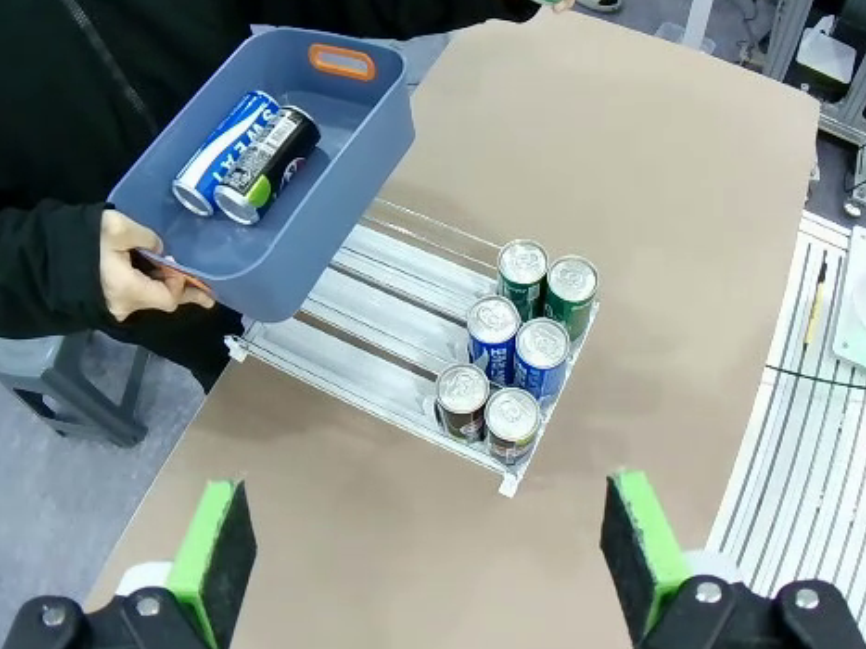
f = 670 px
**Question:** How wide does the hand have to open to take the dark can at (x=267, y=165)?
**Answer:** ~2.0 in

